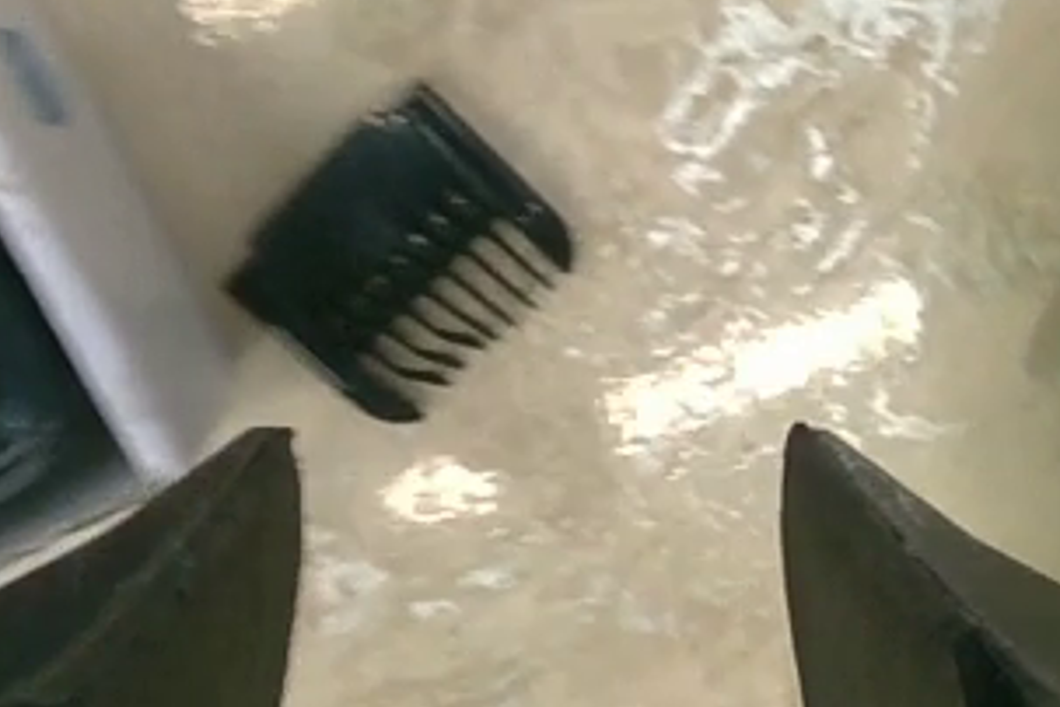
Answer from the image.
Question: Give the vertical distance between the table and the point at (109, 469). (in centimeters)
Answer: Its height is 5.5 centimeters.

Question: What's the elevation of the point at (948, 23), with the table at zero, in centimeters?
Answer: It's 0.0 centimeters up.

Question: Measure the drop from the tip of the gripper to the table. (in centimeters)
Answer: The tips are 10.1 centimeters up.

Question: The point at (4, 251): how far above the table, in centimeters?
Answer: It's 5.4 centimeters up.

